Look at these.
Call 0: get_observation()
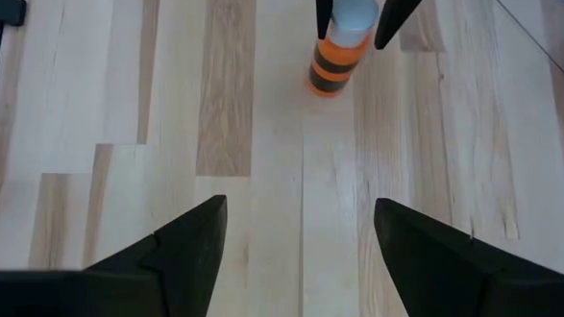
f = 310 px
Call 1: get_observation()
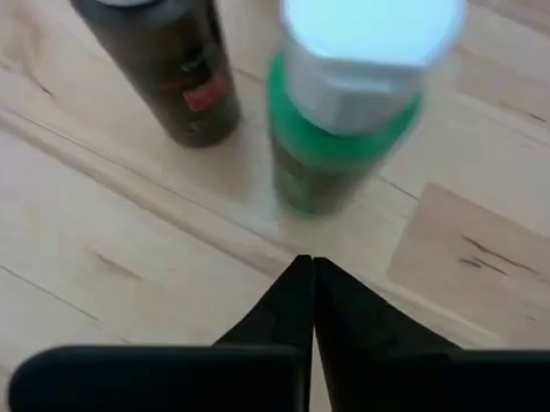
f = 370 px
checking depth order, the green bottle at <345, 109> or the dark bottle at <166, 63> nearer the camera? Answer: green bottle
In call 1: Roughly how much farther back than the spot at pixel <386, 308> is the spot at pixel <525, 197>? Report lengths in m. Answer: 0.078
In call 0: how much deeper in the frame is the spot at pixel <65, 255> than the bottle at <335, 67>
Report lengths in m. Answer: 0.034
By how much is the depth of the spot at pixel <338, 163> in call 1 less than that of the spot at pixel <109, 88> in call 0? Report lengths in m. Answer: 0.196
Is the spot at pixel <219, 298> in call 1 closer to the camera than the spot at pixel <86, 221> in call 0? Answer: yes
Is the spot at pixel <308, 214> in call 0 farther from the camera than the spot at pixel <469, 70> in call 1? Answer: yes
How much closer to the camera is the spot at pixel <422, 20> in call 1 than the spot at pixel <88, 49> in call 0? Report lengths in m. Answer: 0.223
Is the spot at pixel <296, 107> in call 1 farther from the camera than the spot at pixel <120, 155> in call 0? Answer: no
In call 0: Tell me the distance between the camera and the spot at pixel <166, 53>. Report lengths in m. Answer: 0.276
